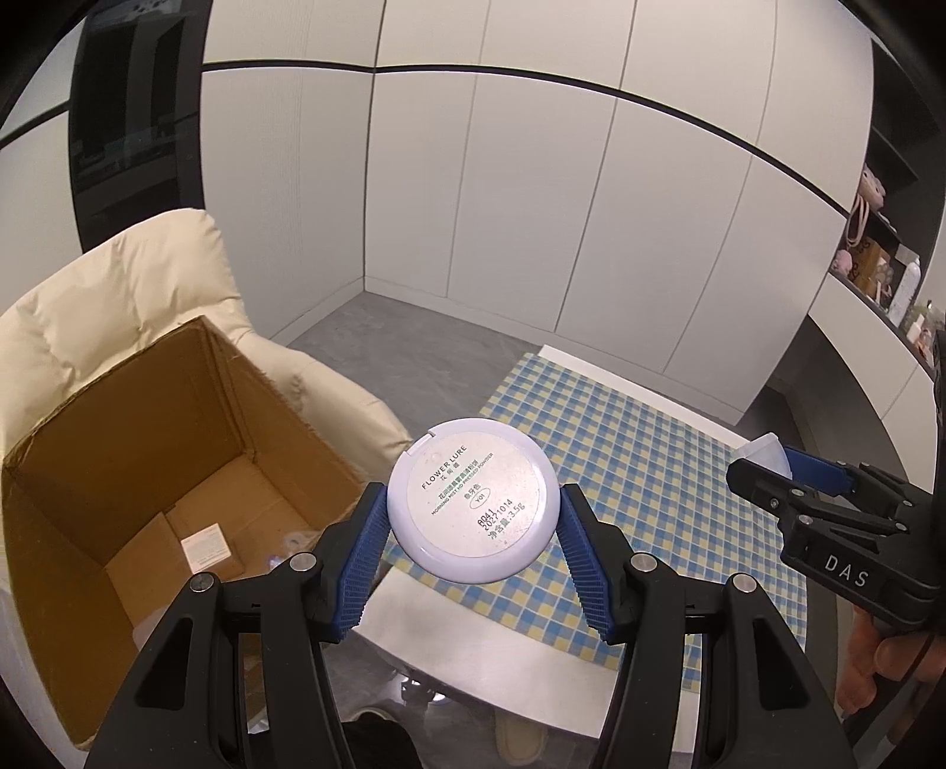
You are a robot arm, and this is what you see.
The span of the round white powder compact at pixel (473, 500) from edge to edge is 55 millimeters.
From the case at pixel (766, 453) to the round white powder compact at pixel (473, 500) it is 179 millimeters.
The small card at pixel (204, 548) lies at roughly 273 millimeters from the camera.
